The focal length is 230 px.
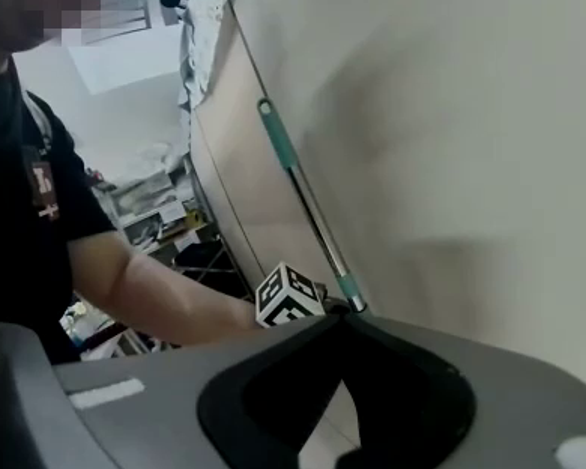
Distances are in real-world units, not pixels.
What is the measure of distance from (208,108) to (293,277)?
32.72 inches

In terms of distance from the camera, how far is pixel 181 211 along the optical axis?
2888 mm

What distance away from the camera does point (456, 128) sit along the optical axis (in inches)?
5.91

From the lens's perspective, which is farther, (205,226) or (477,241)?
(205,226)

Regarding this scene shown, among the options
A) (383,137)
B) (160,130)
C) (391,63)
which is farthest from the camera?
(160,130)

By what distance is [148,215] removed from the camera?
2.748m

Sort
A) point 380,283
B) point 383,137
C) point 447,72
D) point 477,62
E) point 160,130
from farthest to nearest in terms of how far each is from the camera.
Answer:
point 160,130 > point 380,283 > point 383,137 > point 447,72 > point 477,62

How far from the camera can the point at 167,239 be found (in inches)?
110.18

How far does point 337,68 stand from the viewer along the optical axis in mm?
225

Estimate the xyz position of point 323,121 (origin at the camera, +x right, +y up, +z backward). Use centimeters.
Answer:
(3.9, 16.0, -29.5)

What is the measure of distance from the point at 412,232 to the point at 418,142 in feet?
0.379

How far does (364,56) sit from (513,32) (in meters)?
0.146

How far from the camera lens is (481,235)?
0.582 feet

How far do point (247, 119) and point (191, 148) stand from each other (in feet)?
4.558

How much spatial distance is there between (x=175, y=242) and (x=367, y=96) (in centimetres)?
302.6

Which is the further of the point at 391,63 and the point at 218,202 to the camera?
the point at 218,202

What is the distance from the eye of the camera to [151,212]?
2.747 meters

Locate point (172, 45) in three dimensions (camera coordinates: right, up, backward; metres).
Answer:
(-1.370, 1.873, -1.834)

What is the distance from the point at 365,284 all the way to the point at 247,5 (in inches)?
22.82

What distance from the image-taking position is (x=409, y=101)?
0.571 ft

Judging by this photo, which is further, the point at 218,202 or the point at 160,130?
the point at 160,130

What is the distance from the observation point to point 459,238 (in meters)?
0.202

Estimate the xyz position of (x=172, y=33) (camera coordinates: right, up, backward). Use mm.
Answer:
(-1423, 2049, -1823)
